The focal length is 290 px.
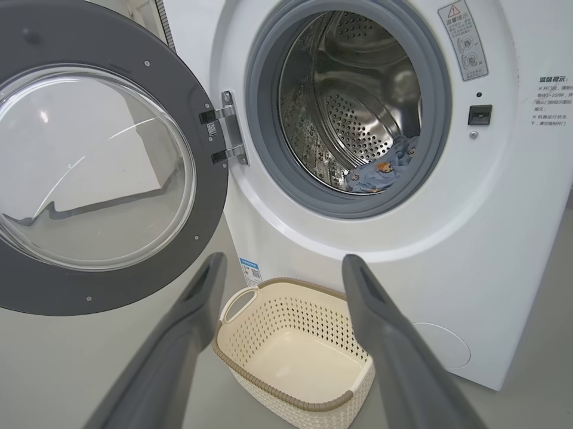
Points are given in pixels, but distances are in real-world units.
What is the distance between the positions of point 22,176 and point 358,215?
1.508 feet

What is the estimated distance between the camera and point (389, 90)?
2.071 ft

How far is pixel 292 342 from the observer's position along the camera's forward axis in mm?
622

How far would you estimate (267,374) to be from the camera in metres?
0.565

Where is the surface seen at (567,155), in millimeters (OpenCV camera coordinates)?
(262, -55, 271)

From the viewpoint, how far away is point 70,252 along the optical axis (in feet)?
1.295

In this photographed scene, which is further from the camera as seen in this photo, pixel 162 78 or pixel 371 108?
pixel 371 108

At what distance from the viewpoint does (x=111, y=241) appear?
0.425 metres

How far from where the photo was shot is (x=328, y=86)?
2.212 ft

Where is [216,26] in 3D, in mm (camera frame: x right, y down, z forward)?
(-106, -286, 434)

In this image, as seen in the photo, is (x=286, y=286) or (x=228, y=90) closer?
(x=228, y=90)

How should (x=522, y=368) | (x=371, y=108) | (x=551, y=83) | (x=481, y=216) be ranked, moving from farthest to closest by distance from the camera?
(x=371, y=108) → (x=522, y=368) → (x=481, y=216) → (x=551, y=83)

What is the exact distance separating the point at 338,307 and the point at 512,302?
0.267 m

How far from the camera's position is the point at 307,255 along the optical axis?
1.835 feet

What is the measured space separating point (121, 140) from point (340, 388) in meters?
0.542

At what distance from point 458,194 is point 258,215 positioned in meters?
0.354

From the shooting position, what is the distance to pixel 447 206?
37.5 centimetres

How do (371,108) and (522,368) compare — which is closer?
(522,368)

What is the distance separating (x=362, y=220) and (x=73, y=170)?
0.421 metres

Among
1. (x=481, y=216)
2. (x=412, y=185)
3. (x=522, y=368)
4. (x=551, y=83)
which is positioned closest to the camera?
(x=551, y=83)

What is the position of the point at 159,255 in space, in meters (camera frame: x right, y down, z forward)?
(-0.211, 0.069, 0.478)

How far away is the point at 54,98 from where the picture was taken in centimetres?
34.0

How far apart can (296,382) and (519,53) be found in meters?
0.570
